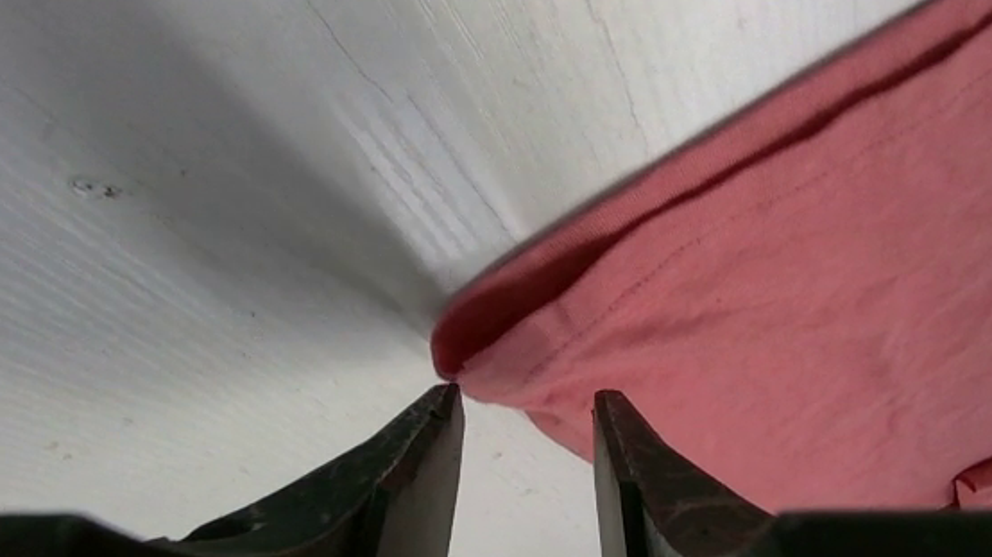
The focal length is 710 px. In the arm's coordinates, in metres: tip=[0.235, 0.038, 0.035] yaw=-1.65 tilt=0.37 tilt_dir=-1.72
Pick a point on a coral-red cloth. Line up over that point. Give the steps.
Coral-red cloth: pixel (863, 291)
Spot straight below the gripper: (503, 350)
Gap right in the image ≈ 0.107 m
Gap up in the image ≈ -0.025 m (measured parallel to the ground, though from here the point appears above the landing spot)
Image right, in the arm's axes = (cos(yaw), sin(yaw)) = (cos(-1.65), sin(-1.65)) = (-0.079, -0.997)
Image up, in the arm's axes = (-sin(yaw), cos(yaw)) = (0.997, -0.079)
Move = gap right × image right + gap up × image up = 0.107 × (-0.079, -0.997) + (-0.025) × (0.997, -0.079) = (-0.033, -0.105) m
New position = tip + move = (0.235, 0.038) + (-0.033, -0.105) = (0.202, -0.067) m
Distance to move = √((-0.033)² + (-0.105)²) = 0.110 m
Lined up before moving (within 0.02 m)? 0.110 ≥ 0.02, so no
